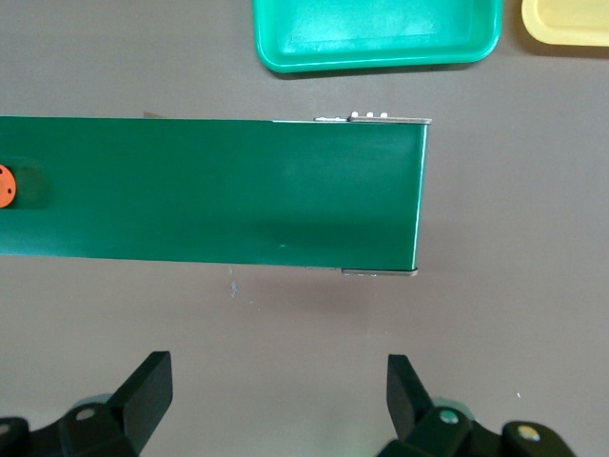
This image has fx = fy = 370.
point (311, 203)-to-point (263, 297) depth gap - 10.5 cm
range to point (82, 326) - 50.5 cm
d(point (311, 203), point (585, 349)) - 41.2 cm
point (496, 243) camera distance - 44.7 cm
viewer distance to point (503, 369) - 48.6 cm
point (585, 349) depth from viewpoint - 47.3 cm
